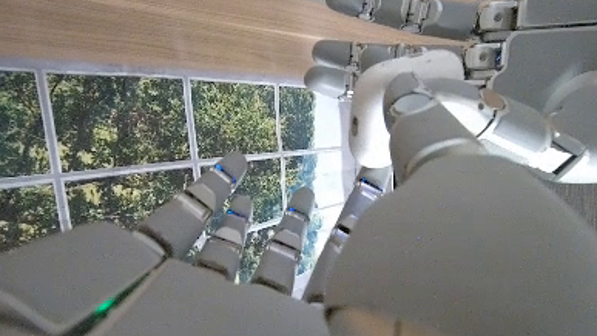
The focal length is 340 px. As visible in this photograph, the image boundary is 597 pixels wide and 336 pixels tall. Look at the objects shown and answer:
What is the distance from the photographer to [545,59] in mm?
192

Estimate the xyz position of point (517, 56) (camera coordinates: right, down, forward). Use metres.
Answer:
(0.120, -0.056, 0.197)

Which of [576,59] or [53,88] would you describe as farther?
[53,88]

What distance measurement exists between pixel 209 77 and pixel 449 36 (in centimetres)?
45.4

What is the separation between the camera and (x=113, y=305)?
0.201 ft

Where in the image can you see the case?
(369, 134)

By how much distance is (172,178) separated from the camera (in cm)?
54.8

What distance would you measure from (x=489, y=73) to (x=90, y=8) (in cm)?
36.6

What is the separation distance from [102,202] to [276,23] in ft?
1.088

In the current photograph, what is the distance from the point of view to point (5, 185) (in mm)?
414

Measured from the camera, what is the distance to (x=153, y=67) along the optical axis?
53.1 cm

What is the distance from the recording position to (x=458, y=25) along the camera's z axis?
0.214m

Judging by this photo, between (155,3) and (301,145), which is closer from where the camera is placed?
(155,3)

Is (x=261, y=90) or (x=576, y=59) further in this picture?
(x=261, y=90)

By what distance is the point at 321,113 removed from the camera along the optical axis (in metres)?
0.786

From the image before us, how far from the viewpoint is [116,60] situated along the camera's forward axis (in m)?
0.486

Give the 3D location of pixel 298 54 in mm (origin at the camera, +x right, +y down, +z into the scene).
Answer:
(-1, -170, 587)

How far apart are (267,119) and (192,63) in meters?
0.181
